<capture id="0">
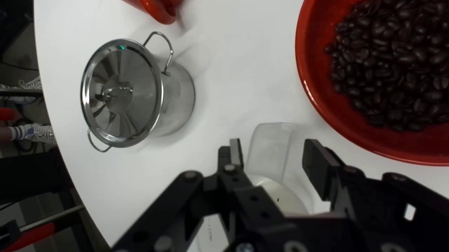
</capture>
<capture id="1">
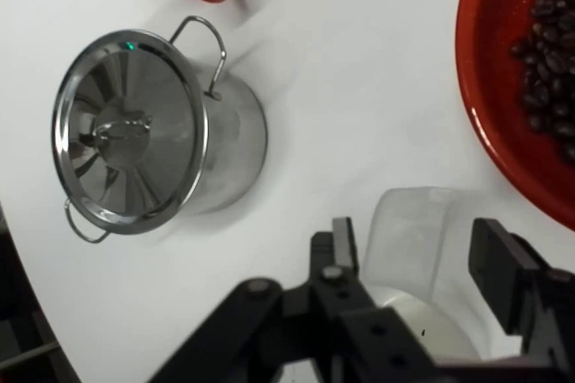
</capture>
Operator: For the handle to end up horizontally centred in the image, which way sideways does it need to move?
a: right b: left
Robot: a: right
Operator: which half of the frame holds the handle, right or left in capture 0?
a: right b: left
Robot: b: left
